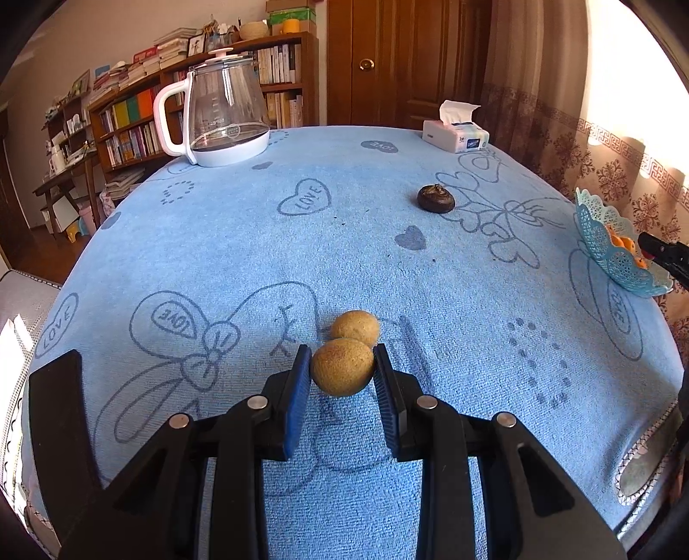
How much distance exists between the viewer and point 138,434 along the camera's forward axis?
0.101 meters

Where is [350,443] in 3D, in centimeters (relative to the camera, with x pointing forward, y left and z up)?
(11.5, -0.4, -7.9)

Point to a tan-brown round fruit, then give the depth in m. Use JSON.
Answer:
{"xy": [342, 366], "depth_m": 0.103}

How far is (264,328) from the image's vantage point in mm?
166

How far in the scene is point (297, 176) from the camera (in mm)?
325

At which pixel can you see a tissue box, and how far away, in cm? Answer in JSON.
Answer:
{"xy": [455, 136], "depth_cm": 41.5}

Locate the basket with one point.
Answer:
[603,241]

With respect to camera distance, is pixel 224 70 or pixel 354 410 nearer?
pixel 354 410

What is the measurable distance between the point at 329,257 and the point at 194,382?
140 millimetres

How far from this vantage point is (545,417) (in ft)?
0.370

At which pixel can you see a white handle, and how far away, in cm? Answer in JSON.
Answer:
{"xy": [159, 119], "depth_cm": 28.8}

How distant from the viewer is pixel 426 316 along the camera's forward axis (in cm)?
17.6

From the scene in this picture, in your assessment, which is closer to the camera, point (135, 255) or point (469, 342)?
point (469, 342)

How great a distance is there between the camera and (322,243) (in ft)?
0.755

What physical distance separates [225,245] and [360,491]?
0.218 meters

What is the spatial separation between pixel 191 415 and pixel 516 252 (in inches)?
12.08

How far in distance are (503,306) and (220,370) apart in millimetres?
208

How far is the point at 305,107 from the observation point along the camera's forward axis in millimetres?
1043

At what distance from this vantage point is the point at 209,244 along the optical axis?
226 millimetres

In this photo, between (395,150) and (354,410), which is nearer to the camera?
(354,410)

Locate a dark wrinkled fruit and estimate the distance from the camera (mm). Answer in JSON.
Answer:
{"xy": [436, 198], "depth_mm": 264}

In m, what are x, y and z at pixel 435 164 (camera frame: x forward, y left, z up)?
(0.374, -0.149, 0.191)
